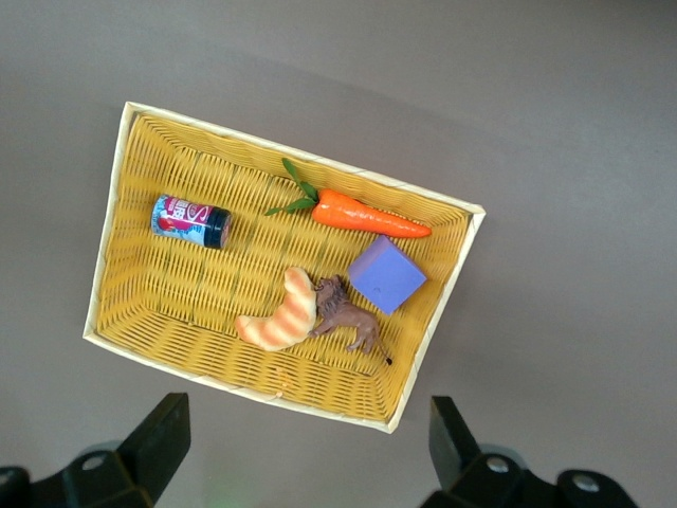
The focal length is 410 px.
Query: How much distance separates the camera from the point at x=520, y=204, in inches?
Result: Its depth is about 20in.
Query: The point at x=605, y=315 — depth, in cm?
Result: The camera is 53cm from the point at x=605, y=315.
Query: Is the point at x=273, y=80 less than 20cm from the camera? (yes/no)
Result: No.
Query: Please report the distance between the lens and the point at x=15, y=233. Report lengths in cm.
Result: It's roughly 51cm from the lens.
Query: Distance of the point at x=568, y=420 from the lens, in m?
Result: I'd estimate 0.56m.
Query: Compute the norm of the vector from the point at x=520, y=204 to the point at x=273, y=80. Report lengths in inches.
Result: My estimate is 13in.
